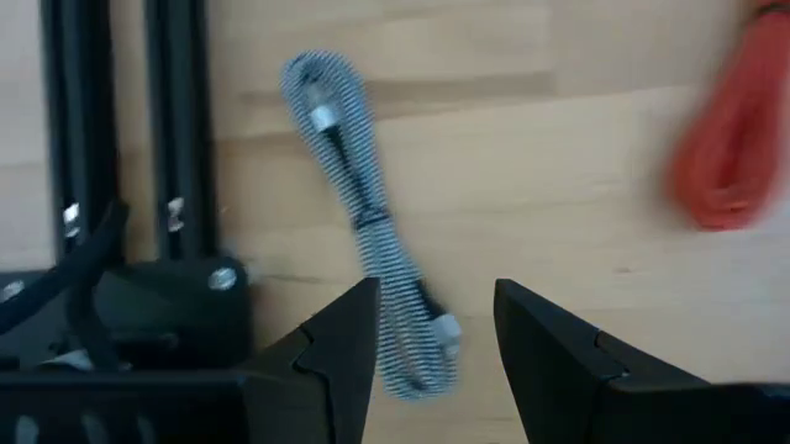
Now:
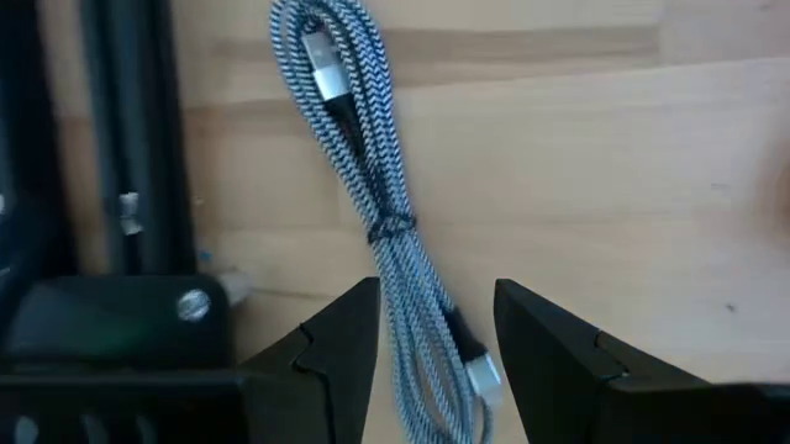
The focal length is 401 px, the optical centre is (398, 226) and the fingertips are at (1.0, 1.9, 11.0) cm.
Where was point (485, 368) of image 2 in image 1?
[445, 319]
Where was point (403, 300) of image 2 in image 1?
[381, 275]
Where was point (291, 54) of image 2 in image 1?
[297, 98]
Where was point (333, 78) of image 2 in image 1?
[326, 114]
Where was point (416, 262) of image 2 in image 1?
[391, 244]
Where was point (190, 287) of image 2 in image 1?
[220, 266]
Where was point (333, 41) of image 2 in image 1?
[326, 88]
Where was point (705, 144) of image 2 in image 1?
[595, 152]
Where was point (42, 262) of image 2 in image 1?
[110, 252]
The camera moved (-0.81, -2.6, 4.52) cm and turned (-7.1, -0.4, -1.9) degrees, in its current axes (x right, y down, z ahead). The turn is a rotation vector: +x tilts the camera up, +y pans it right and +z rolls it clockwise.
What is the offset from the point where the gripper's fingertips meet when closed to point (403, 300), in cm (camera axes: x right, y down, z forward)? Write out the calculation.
Same point in image 1: (381, 275)
Lens distortion: small
Without the rotation = (381, 275) rotated by (7.1, 0.4, 1.9) degrees = (383, 225)
Disparity in y = 225 - 300 = -75 px
Pixels from centre = 225 - 226 = -1 px
Depth = (focal length * move down - pixels from centre * move ahead) / disparity = (401 * (-2.6) - (-1) * 4.52) / (-75) = (-1042.6 - (-4.52)) / (-75) = -1038.08 / (-75) = 13.8 cm
Right of the camera = (x - centre x) * depth / focal length = (403 - 398) * 13.8 / 401 = 0.2 cm
Down from the camera = (y - centre y) * depth / focal length = (300 - 226) * 13.8 / 401 = 2.5 cm
Offset = (right, down, depth) - fingertips = (0.2, 2.5, 13.8) - (1.0, 1.9, 11.0) = (-0.8, 0.6, 2.8) cm
Between the fingers? no
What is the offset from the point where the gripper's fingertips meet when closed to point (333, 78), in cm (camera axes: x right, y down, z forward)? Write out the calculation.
Same point in image 1: (326, 114)
Lens distortion: small
Without the rotation = (326, 114) rotated by (7.1, 0.4, 1.9) degrees = (331, 56)
Disparity in y = 56 - 78 = -22 px
Pixels from centre = 56 - 226 = -170 px
Depth = (focal length * move down - pixels from centre * move ahead) / disparity = (401 * (-2.6) - (-170) * 4.52) / (-22) = (-1042.6 - (-768.4)) / (-22) = -274.2 / (-22) = 12.5 cm
Right of the camera = (x - centre x) * depth / focal length = (333 - 398) * 12.5 / 401 = -2.0 cm
Down from the camera = (y - centre y) * depth / focal length = (78 - 226) * 12.5 / 401 = -4.6 cm
Offset = (right, down, depth) - fingertips = (-2.0, -4.6, 12.5) - (1.0, 1.9, 11.0) = (-3.0, -6.5, 1.5) cm
Between the fingers? no
